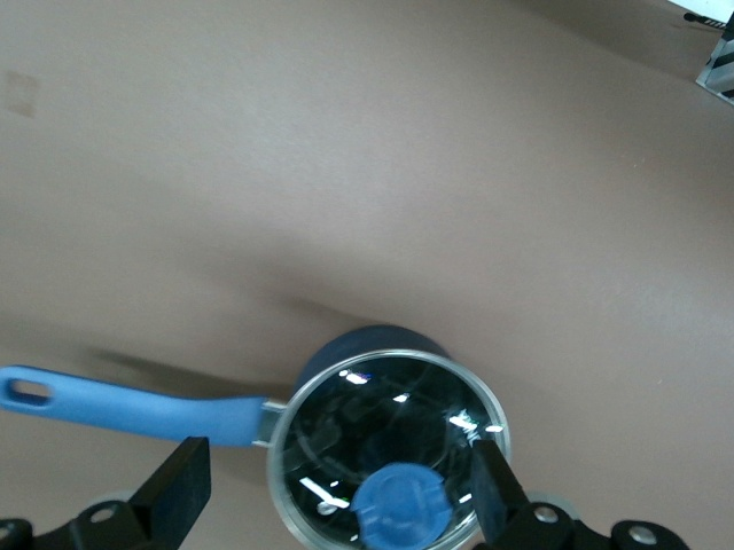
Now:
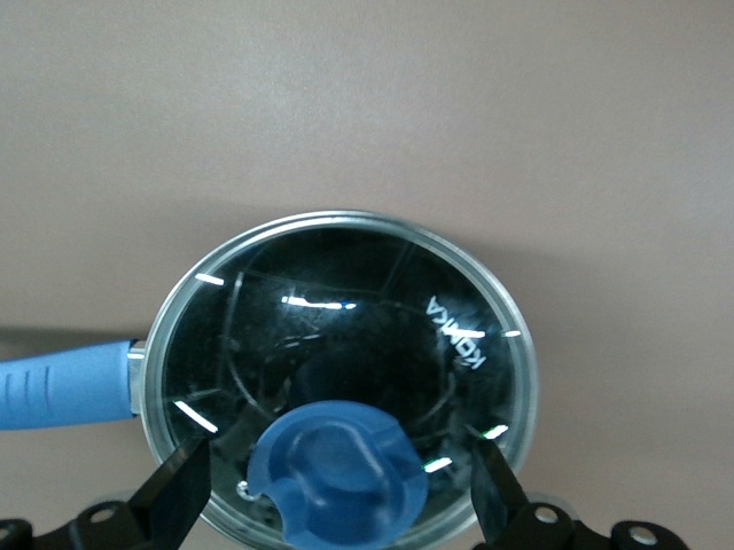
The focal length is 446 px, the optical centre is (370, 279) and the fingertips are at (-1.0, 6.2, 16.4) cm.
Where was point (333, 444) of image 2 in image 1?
[399, 488]
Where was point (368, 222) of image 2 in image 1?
[429, 358]
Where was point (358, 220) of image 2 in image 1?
[424, 356]
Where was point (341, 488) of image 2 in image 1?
[399, 513]
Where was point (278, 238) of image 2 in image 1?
[374, 359]
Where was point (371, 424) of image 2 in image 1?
[423, 477]
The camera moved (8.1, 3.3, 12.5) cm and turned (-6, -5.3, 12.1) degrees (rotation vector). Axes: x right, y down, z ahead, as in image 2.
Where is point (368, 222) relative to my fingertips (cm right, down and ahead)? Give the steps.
Match in image 1: (429, 358)
Lens distortion: small
Corrected for the turn = (429, 358) rotated by (6, 5.3, -12.1) degrees = (481, 293)
Disparity in x = 481 − 368 = 113 px
Pixels from centre = 481 − 370 = 111 px
Depth = (focal length × move right − pixels from centre × move ahead) ÷ disparity = (446 × 8.1 − 111 × 12.5) ÷ 113 = (3612.6 − 1387.5) ÷ 113 = 2225.1 ÷ 113 = 19.7 cm
Right of the camera = (x − centre x) × depth ÷ focal length = (368 − 370) × 19.7 ÷ 446 = -0.1 cm
Down from the camera = (y − centre y) × depth ÷ focal length = (222 − 279) × 19.7 ÷ 446 = -2.5 cm
Offset = (right, down, depth) − fingertips = (-0.1, -2.5, 19.7) − (-1.0, 6.2, 16.4) = (0.9, -8.7, 3.3) cm
Between the fingers? no
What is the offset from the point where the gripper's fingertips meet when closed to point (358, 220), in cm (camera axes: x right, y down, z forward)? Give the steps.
Match in image 1: (424, 356)
Lens distortion: small
Corrected for the turn = (424, 356) rotated by (6, 5.3, -12.1) degrees = (476, 292)
Disparity in x = 476 − 358 = 118 px
Pixels from centre = 476 − 370 = 106 px
Depth = (focal length × move right − pixels from centre × move ahead) ÷ disparity = (446 × 8.1 − 106 × 12.5) ÷ 118 = (3612.6 − 1325) ÷ 118 = 2287.6 ÷ 118 = 19.4 cm
Right of the camera = (x − centre x) × depth ÷ focal length = (358 − 370) × 19.4 ÷ 446 = -0.5 cm
Down from the camera = (y − centre y) × depth ÷ focal length = (220 − 279) × 19.4 ÷ 446 = -2.6 cm
Offset = (right, down, depth) − fingertips = (-0.5, -2.6, 19.4) − (-1.0, 6.2, 16.4) = (0.5, -8.8, 3.0) cm
Between the fingers? no
